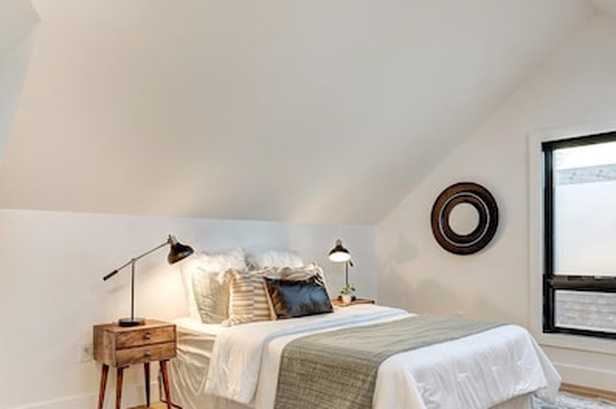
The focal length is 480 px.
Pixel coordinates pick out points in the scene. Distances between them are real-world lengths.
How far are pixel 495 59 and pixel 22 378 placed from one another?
4.15 meters

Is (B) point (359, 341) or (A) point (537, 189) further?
(A) point (537, 189)

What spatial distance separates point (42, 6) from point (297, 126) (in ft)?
5.85

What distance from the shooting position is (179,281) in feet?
11.8

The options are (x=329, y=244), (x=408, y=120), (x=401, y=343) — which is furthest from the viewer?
(x=329, y=244)

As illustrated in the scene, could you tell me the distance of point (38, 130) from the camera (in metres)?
2.61

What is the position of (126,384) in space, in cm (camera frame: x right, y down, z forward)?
(-130, 129, 320)

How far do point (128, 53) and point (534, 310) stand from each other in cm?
383

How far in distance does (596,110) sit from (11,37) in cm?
419

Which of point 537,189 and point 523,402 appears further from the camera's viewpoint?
point 537,189

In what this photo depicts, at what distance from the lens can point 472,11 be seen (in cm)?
342

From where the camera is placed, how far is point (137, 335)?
288cm

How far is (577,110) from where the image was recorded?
166 inches

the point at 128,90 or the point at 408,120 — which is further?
the point at 408,120

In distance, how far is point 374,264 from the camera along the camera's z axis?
17.8ft

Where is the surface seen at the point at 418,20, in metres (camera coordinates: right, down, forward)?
(0.69, -1.16, 3.25)

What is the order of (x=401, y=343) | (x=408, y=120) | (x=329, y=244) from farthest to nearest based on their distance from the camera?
(x=329, y=244) → (x=408, y=120) → (x=401, y=343)

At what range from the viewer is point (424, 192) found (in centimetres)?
508

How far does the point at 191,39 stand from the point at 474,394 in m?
2.39

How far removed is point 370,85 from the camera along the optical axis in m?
3.56

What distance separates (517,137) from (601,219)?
0.99 metres

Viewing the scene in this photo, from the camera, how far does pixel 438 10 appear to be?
325cm

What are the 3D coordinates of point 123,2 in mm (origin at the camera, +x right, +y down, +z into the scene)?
(-885, -954, 2317)
